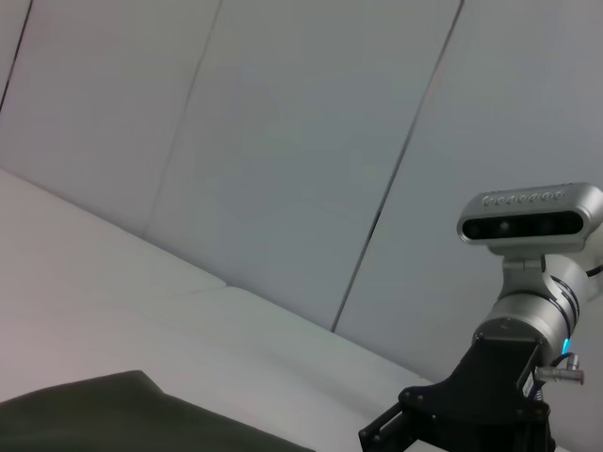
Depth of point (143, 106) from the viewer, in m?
1.043 m
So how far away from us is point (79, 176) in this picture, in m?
1.095 m
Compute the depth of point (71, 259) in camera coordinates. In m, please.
0.784 m
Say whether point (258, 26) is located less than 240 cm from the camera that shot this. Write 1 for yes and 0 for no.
1
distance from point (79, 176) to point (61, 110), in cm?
13.2 cm
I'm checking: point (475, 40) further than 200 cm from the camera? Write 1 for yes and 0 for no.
0
